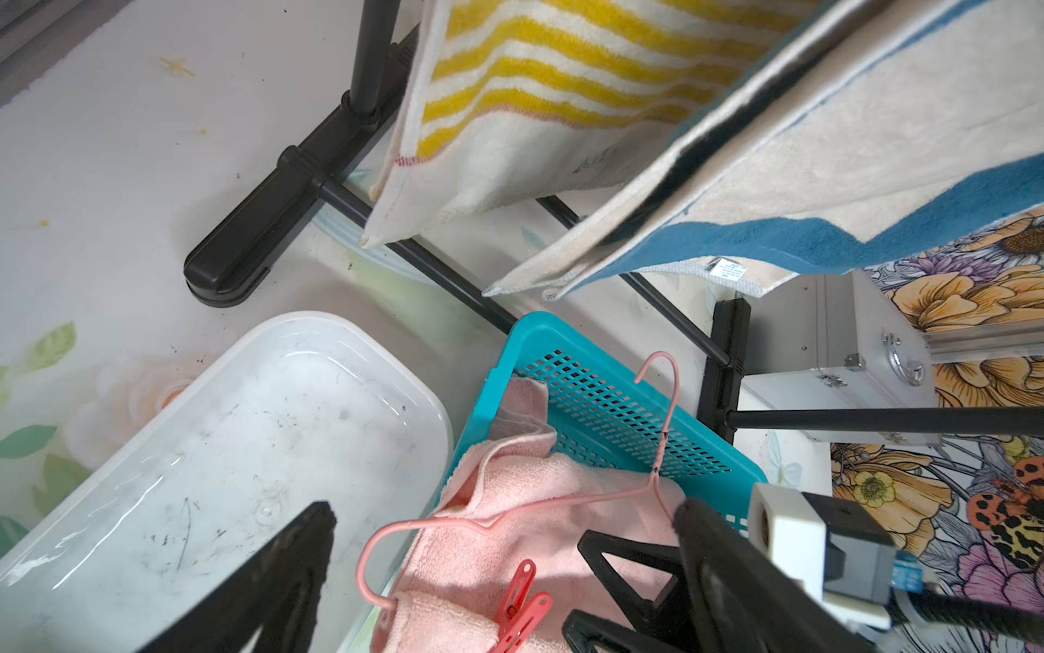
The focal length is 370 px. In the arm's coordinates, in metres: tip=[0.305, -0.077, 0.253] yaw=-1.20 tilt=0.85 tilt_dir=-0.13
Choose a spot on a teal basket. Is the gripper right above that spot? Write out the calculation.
Teal basket: pixel (607, 413)
Where the gripper would land: (370, 450)
Gap right in the image ≈ 0.219 m
Gap up in the image ≈ 0.027 m
Image right, in the arm's axes = (cos(yaw), sin(yaw)) = (cos(-1.20), sin(-1.20)) = (0.362, -0.932)
Image up, in the arm's axes = (-sin(yaw), cos(yaw)) = (0.932, 0.362)
Move = gap right · image right + gap up · image up = 0.219 · (0.362, -0.932) + 0.027 · (0.932, 0.362) = (0.104, -0.194) m
New position = tip + move = (0.305, -0.077) + (0.104, -0.194) = (0.409, -0.271) m
Length of the move = √(0.104² + (-0.194)²) = 0.220 m
Lined up (within 0.02 m)? 0.220 ≥ 0.02, so no
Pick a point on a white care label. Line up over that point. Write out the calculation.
White care label: pixel (726, 268)
Where the gripper would land: (370, 450)
Gap right in the image ≈ 0.303 m
Gap up in the image ≈ 0.157 m
Image right, in the arm's axes = (cos(yaw), sin(yaw)) = (cos(-1.20), sin(-1.20)) = (0.362, -0.932)
Image up, in the arm's axes = (-sin(yaw), cos(yaw)) = (0.932, 0.362)
Move = gap right · image right + gap up · image up = 0.303 · (0.362, -0.932) + 0.157 · (0.932, 0.362) = (0.256, -0.226) m
New position = tip + move = (0.305, -0.077) + (0.256, -0.226) = (0.561, -0.303) m
Length of the move = √(0.256² + (-0.226)²) = 0.341 m
Lined up already (within 0.02 m)? 0.341 ≥ 0.02, so no
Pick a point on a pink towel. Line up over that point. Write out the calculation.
Pink towel: pixel (458, 567)
Where the gripper would land: (370, 450)
Gap right in the image ≈ 0.039 m
Gap up in the image ≈ -0.057 m
Image right, in the arm's axes = (cos(yaw), sin(yaw)) = (cos(-1.20), sin(-1.20)) = (0.362, -0.932)
Image up, in the arm's axes = (-sin(yaw), cos(yaw)) = (0.932, 0.362)
Move = gap right · image right + gap up · image up = 0.039 · (0.362, -0.932) + (-0.057) · (0.932, 0.362) = (-0.039, -0.057) m
New position = tip + move = (0.305, -0.077) + (-0.039, -0.057) = (0.266, -0.134) m
Length of the move = √((-0.039)² + (-0.057)²) = 0.069 m
Lined up already (within 0.02 m)? 0.069 ≥ 0.02, so no
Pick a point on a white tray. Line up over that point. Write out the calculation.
White tray: pixel (306, 420)
Where the gripper would land: (370, 450)
Gap right in the image ≈ -0.050 m
Gap up in the image ≈ 0.024 m
Image right, in the arm's axes = (cos(yaw), sin(yaw)) = (cos(-1.20), sin(-1.20)) = (0.362, -0.932)
Image up, in the arm's axes = (-sin(yaw), cos(yaw)) = (0.932, 0.362)
Move = gap right · image right + gap up · image up = -0.050 · (0.362, -0.932) + 0.024 · (0.932, 0.362) = (0.004, 0.055) m
New position = tip + move = (0.305, -0.077) + (0.004, 0.055) = (0.309, -0.022) m
Length of the move = √(0.004² + 0.055²) = 0.055 m
Lined up already (within 0.02 m)? 0.055 ≥ 0.02, so no
